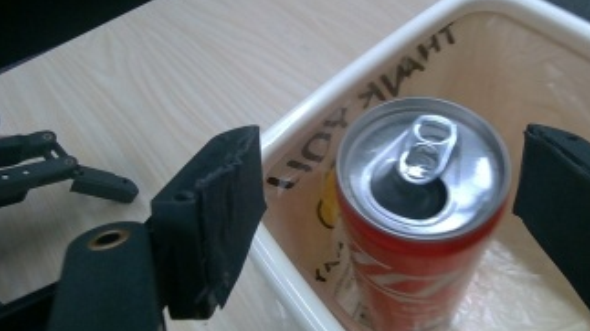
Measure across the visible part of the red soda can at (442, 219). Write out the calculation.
Actual size ≈ 4.6 cm
Endpoints: (342, 219), (497, 219)
Size in the image = 497 - 342 = 155 px
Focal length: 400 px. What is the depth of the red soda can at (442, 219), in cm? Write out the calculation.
Depth = focal length · actual size / size in the image = 400 · 4.6 / 155 = 11.9 cm
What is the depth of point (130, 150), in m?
0.321
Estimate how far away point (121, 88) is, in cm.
36.1
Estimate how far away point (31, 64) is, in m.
0.388
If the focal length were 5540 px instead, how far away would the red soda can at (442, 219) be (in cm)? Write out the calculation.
Depth = focal length · actual size / size in the image = 5540 · 4.6 / 155 = 164.4 cm
